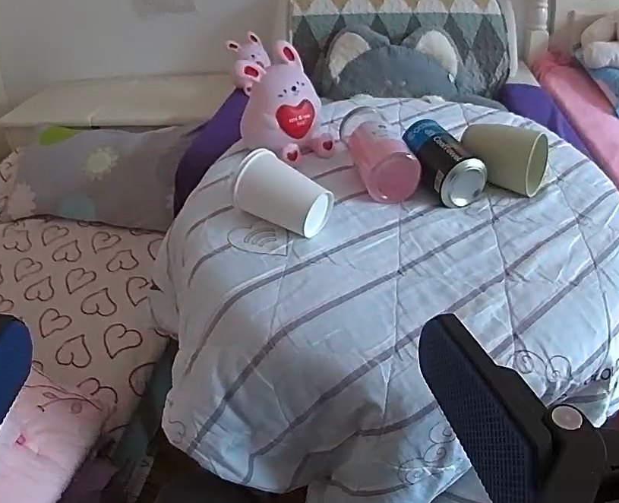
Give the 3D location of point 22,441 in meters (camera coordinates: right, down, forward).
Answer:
(-0.394, 0.294, 0.546)

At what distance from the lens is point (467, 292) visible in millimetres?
419

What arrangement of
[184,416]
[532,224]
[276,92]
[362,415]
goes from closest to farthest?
[362,415] < [184,416] < [532,224] < [276,92]

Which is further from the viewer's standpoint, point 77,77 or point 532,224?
point 77,77

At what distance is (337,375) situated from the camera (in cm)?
37.6

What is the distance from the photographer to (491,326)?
15.14 inches

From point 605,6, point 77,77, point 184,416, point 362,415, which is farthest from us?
point 77,77

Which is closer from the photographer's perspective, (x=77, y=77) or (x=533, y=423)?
(x=533, y=423)

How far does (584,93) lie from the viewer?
1137mm

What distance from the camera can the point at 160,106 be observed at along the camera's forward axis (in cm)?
143.9

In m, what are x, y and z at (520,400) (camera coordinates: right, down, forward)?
(0.043, 0.031, 0.085)

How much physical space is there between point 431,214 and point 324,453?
11.01 inches

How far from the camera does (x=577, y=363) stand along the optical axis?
357mm

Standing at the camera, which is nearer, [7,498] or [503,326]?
[503,326]

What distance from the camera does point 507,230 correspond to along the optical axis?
1.584ft

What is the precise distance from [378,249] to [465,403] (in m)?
0.378

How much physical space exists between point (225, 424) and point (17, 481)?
34.6 cm

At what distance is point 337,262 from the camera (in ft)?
1.503

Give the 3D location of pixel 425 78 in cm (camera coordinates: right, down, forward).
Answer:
(32.1, -44.1, 115.4)

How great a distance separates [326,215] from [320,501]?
0.321 meters

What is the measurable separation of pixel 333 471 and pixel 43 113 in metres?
1.620

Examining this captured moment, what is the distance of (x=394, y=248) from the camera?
0.475 metres

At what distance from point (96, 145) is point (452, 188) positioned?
1125 millimetres
